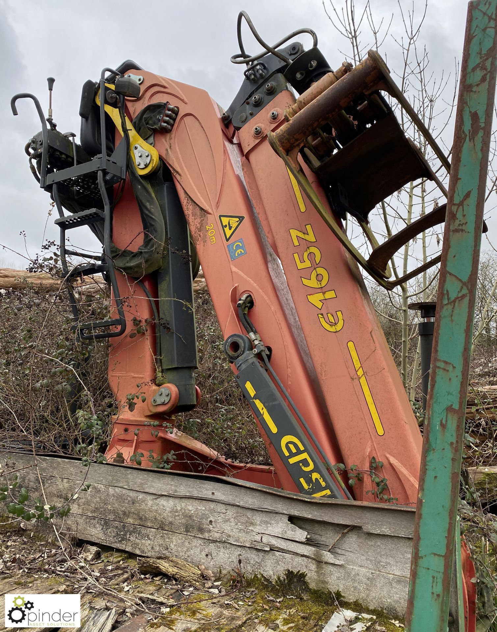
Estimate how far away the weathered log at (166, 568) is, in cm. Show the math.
Edges: (137, 559), (201, 576)
True size ~ 28.8 cm
Size in the image = sqrt((201 - 137)**2 + (576 - 559)**2) = 66 px
Focal length ~ 520 px
Distance from the camera = focal length * true size / size in the image = 520 * 28.8 / 66 = 226.9 cm
